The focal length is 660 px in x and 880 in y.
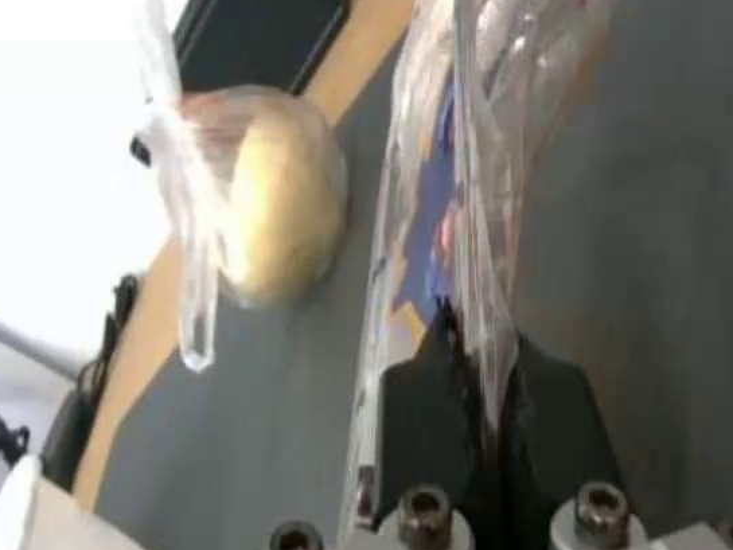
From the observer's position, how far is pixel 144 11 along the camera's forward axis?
351 mm

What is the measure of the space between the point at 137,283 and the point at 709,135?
2.769 feet

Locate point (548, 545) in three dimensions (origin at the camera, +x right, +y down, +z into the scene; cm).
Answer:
(2.5, 2.8, 8.7)

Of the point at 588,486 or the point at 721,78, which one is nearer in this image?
the point at 588,486

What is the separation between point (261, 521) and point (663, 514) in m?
0.23

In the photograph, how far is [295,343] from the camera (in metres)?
0.38

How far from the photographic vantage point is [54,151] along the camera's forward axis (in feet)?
2.69

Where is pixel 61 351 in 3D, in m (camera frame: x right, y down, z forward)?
(-0.465, 0.089, 1.028)

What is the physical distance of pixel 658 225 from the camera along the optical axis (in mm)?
191

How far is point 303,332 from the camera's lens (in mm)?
377

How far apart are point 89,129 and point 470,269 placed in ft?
2.52

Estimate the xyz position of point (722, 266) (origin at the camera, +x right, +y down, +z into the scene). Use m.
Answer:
(0.095, -0.002, 0.167)

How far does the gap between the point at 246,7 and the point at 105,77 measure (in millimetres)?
295

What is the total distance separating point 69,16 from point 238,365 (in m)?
0.43

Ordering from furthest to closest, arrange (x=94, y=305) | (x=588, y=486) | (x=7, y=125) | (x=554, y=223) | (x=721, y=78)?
1. (x=94, y=305)
2. (x=7, y=125)
3. (x=554, y=223)
4. (x=721, y=78)
5. (x=588, y=486)

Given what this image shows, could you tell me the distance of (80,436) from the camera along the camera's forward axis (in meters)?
0.83

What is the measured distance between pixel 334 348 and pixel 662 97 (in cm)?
18.5

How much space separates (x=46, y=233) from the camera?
895mm

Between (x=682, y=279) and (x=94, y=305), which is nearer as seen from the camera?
(x=682, y=279)

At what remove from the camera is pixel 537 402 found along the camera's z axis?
0.356 ft

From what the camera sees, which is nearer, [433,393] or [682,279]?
[433,393]

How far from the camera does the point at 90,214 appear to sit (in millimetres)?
872

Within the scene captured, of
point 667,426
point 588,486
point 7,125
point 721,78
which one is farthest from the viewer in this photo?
point 7,125
